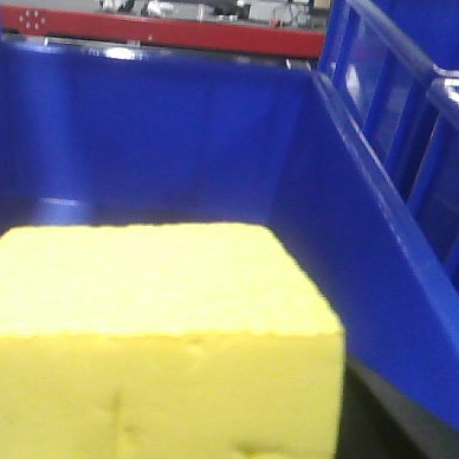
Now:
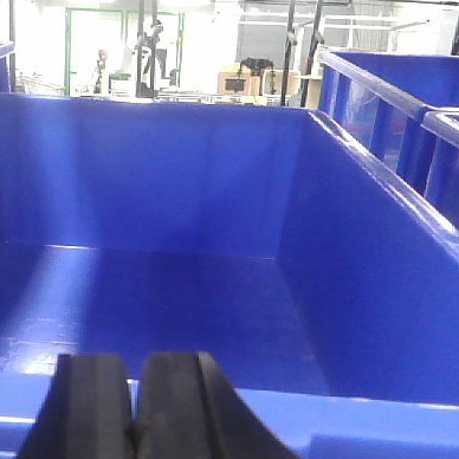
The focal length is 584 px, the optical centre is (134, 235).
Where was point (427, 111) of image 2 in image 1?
[434, 79]
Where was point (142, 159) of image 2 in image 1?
[137, 117]
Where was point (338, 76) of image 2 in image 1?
[349, 8]
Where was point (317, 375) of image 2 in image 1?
hidden
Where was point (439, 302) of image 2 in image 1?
[412, 339]
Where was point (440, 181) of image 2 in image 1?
[437, 157]
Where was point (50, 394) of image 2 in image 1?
on the gripper
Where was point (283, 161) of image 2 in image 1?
[281, 124]
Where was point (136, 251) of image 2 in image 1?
[128, 207]
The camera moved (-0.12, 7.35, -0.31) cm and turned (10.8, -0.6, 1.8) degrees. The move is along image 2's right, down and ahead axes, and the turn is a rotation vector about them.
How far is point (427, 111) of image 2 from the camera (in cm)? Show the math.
In image 1: (434, 79)
Lens distortion: small
Without the rotation = (434, 79) rotated by (-10.8, 0.6, -1.8) degrees = (429, 183)
Parallax in y = 183 - 111 = 72 px
Pixels from centre = 183 - 235 = -52 px
Depth = (focal length × move down - pixels from centre × move ahead) / parallax = (584 × 7.35 - (-52) × (-0.31)) / 72 = (4292.4 - 16.12) / 72 = 4276.28 / 72 = 59.4 cm
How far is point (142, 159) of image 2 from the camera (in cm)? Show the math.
In image 1: (137, 117)
Lens distortion: small
Without the rotation = (137, 117) rotated by (-10.8, 0.6, -1.8) degrees = (141, 228)
Parallax in y = 228 - 159 = 69 px
Pixels from centre = 228 - 235 = -7 px
Depth = (focal length × move down - pixels from centre × move ahead) / parallax = (584 × 7.35 - (-7) × (-0.31)) / 69 = (4292.4 - 2.17) / 69 = 4290.23 / 69 = 62.2 cm
